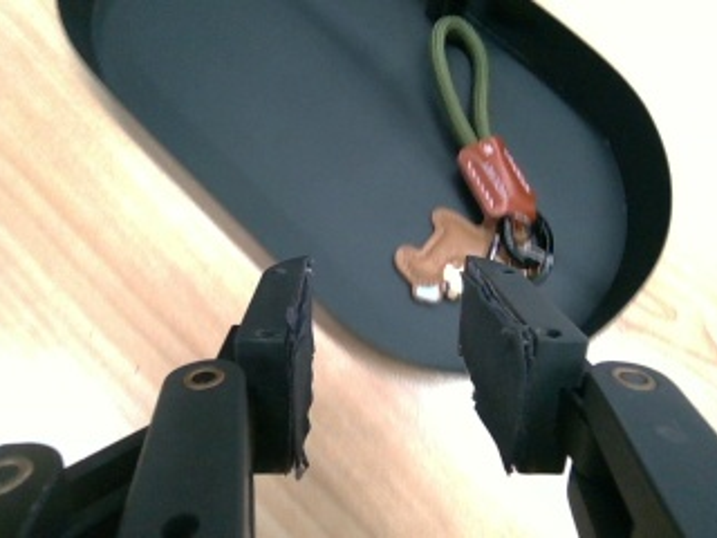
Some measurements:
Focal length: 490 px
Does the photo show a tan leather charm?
Yes.
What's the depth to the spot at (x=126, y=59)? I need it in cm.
23.8
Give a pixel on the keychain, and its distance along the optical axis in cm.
(x=498, y=178), 20.2 centimeters
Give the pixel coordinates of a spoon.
Not in this picture.
